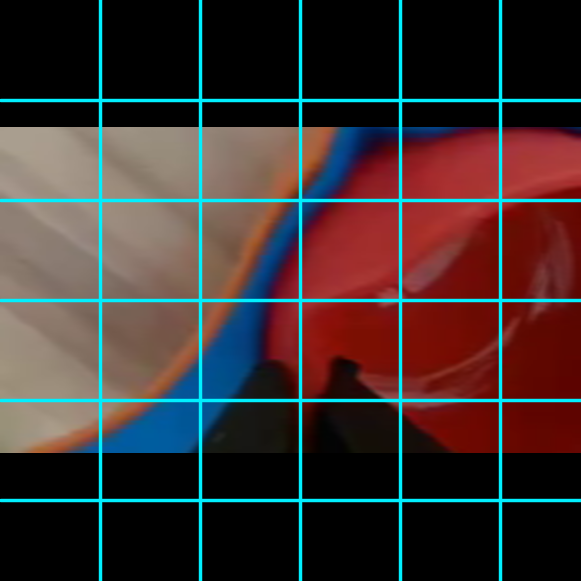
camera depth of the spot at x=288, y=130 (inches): 6.3
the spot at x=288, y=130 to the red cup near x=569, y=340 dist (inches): 3.0
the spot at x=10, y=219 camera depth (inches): 6.6
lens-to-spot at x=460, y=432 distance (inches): 6.0
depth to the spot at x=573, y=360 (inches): 5.9
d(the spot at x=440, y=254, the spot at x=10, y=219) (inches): 4.0
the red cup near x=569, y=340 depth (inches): 5.9
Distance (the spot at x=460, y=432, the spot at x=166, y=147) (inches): 3.6
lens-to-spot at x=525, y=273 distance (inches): 6.2
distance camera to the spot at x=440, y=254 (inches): 6.3
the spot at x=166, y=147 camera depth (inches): 6.3
